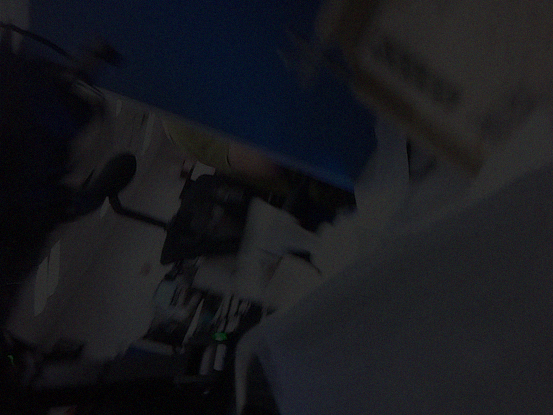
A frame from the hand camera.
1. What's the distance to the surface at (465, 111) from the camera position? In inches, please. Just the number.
9.1
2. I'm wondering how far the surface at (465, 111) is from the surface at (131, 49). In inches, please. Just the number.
14.6
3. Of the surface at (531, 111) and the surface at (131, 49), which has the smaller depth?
surface at (531, 111)
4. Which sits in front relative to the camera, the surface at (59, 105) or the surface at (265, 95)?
surface at (59, 105)
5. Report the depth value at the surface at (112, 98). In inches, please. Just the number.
19.2
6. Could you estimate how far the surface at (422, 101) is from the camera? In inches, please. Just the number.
9.6
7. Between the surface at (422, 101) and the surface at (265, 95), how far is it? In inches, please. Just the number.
10.2
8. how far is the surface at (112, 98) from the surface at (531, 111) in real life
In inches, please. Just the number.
17.6
